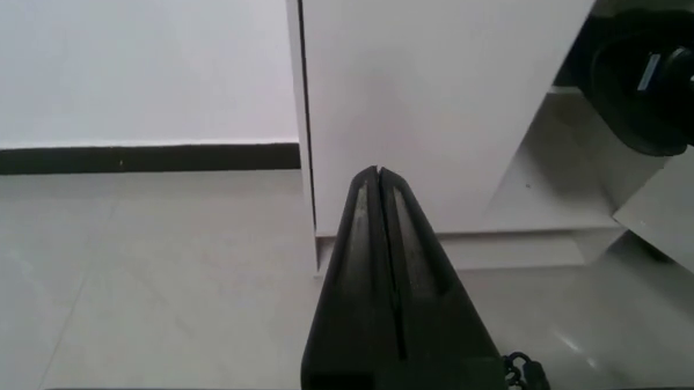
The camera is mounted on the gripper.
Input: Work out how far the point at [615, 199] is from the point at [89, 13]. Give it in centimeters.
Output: 77.5
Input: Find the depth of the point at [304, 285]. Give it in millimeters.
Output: 593
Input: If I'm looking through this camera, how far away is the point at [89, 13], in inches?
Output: 19.6
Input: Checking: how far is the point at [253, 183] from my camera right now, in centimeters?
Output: 69.9
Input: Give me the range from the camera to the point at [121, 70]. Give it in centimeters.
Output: 55.9
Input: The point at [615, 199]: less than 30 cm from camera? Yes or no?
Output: No
